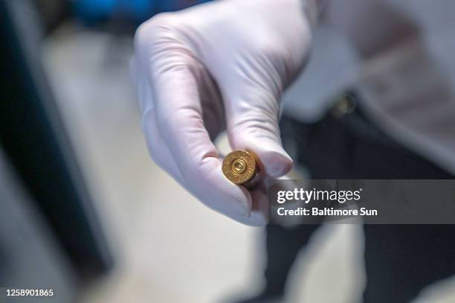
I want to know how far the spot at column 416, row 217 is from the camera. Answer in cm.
26.6
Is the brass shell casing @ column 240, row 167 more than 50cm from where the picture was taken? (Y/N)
N
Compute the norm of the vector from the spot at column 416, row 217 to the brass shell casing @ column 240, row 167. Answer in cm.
7.4
